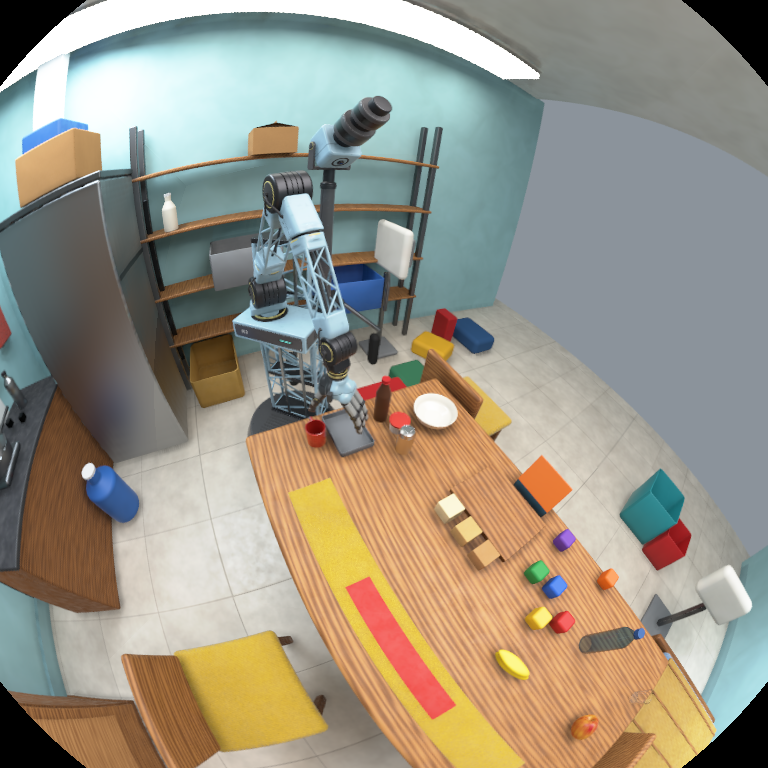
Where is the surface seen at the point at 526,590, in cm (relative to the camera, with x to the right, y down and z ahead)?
(46.8, 67.8, 71.3)

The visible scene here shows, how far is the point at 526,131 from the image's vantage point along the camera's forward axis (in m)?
2.21

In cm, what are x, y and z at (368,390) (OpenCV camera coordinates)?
(-9.4, 4.0, 178.2)

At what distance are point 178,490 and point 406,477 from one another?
1.54m

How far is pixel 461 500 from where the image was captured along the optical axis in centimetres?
94.1

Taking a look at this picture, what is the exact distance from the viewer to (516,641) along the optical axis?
58.3cm

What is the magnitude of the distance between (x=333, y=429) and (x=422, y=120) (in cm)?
262.3

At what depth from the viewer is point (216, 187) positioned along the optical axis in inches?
59.70

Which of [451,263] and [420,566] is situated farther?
[451,263]

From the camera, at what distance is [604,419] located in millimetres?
2457

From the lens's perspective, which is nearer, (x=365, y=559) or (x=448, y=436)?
(x=365, y=559)

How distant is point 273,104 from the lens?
1.27 meters

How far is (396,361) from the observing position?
2732mm

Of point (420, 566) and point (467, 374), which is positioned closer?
point (420, 566)

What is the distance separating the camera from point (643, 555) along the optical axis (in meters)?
1.35

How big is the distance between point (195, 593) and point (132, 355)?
4.440 ft

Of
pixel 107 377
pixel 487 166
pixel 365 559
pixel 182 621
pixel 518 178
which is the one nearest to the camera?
pixel 365 559

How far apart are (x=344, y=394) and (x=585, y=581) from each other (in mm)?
1101

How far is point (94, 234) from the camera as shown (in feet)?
2.38

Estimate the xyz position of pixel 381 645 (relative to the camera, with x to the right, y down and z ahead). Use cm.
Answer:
(-0.7, 71.8, 57.8)

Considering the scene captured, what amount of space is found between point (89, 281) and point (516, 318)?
4.48 m

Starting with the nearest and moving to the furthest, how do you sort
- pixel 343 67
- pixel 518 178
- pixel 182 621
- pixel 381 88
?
pixel 182 621 < pixel 343 67 < pixel 381 88 < pixel 518 178

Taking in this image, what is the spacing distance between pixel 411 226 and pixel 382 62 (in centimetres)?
159.3
